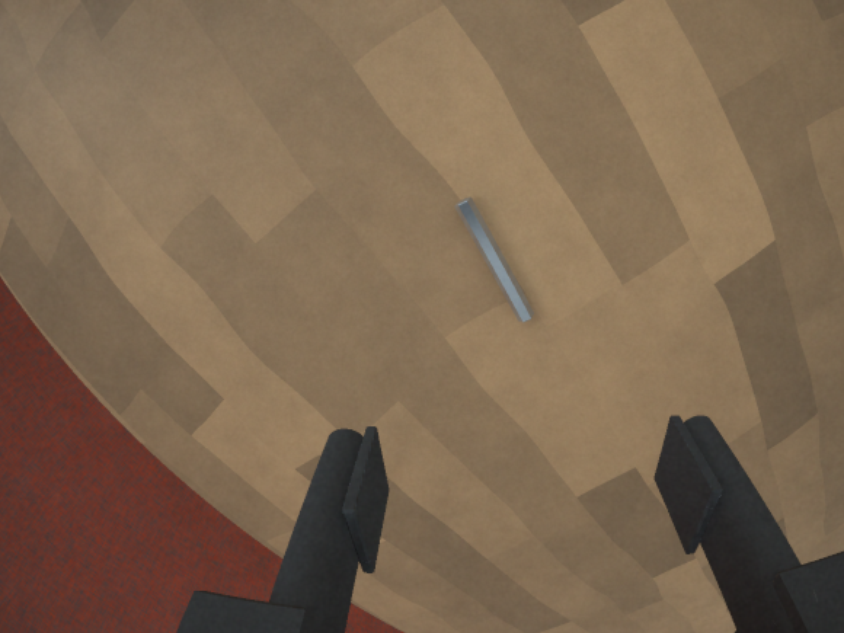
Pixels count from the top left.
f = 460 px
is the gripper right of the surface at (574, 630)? No
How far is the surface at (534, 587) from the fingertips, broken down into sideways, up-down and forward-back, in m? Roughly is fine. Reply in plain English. Move 0.03m right, 0.26m down and 0.13m forward.
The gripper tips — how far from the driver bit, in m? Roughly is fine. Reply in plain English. About 0.11m.
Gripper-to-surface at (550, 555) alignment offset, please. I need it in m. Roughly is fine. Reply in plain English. Correction is 0.04m right and 0.21m down.
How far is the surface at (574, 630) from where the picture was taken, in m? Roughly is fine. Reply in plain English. Depth: 0.38m.
